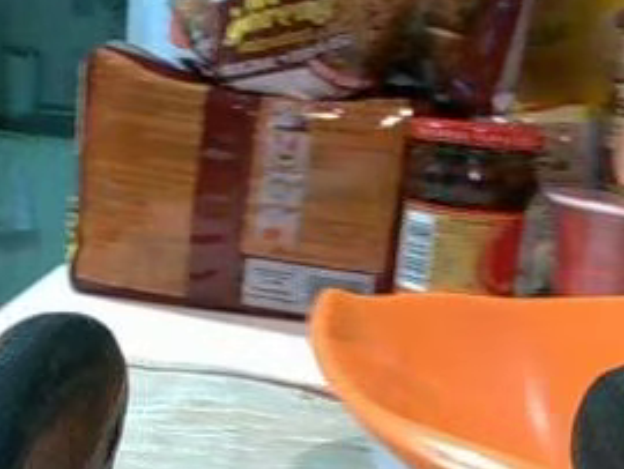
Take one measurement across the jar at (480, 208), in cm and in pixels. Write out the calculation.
True size ≈ 5.3 cm
Endpoints: (405, 201), (522, 213)
Size in pixels = √((522 − 405)² + (213 − 201)²) = 118 px
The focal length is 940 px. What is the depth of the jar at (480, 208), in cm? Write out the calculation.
Depth = focal length × true size ÷ size in pixels = 940 × 5.3 ÷ 118 = 42.2 cm
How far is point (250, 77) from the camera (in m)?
0.46
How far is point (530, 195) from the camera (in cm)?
42.1
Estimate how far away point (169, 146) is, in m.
0.47
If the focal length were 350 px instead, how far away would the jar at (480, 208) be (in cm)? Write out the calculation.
Depth = focal length × true size ÷ size in pixels = 350 × 5.3 ÷ 118 = 15.7 cm
